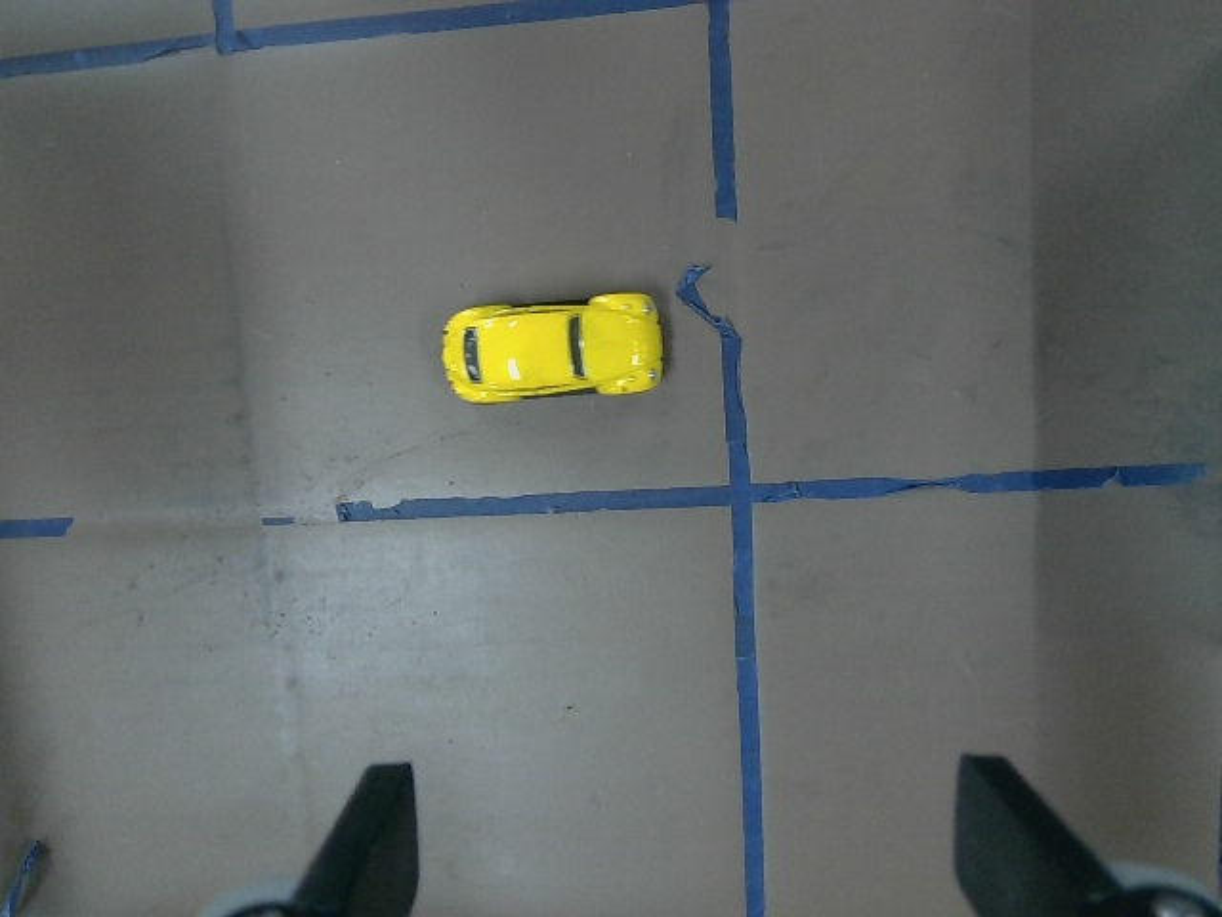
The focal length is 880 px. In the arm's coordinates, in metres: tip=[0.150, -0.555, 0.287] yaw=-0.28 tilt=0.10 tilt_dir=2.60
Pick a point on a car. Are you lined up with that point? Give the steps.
Car: pixel (600, 344)
Where the gripper would land: (698, 534)
Offset right in the picture ≈ -0.045 m
Offset up in the picture ≈ 0.094 m
Picture right, in the arm's axes = (cos(yaw), sin(yaw)) = (cos(-0.28), sin(-0.28)) = (0.961, -0.276)
Picture up, in the arm's axes = (-sin(yaw), cos(yaw)) = (0.276, 0.961)
Move = offset right × picture right + offset up × picture up = -0.045 × (0.961, -0.276) + 0.094 × (0.276, 0.961) = (-0.017, 0.103) m
Target = tip + move = (0.150, -0.555) + (-0.017, 0.103) = (0.133, -0.452) m
Distance to move = √((-0.017)² + 0.103²) = 0.104 m
Lined up (within 0.02 m)? 0.104 ≥ 0.02, so no
